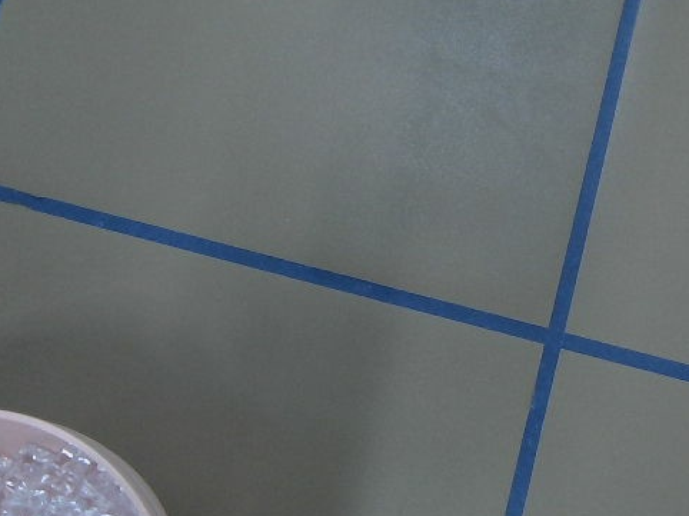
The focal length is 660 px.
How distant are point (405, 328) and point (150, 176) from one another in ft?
0.617

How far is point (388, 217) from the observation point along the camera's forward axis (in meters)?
0.418

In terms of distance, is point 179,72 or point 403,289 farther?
point 179,72

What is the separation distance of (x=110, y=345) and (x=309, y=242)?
0.136 metres

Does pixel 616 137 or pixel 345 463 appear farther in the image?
pixel 616 137

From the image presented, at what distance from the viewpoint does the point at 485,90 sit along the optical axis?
1.411ft

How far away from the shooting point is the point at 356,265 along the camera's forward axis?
414 millimetres

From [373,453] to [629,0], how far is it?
34.1cm

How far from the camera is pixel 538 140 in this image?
422 millimetres

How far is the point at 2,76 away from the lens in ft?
1.475

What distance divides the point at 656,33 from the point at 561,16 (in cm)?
6.4

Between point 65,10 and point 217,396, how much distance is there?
276 millimetres

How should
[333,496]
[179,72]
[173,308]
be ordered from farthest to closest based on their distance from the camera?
1. [179,72]
2. [173,308]
3. [333,496]

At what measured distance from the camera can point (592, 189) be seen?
0.414 m

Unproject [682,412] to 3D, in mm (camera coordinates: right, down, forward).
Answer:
(205, 93, 386)

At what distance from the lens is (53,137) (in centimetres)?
44.0

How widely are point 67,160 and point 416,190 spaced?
8.80 inches

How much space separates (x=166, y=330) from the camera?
1.354 feet

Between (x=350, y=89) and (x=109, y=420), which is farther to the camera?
(x=350, y=89)

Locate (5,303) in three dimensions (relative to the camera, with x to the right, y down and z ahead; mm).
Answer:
(-209, 29, 421)

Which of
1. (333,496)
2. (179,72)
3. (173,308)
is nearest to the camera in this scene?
(333,496)

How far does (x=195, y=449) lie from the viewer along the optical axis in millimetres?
398

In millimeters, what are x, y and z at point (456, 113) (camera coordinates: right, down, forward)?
(73, -94, 428)
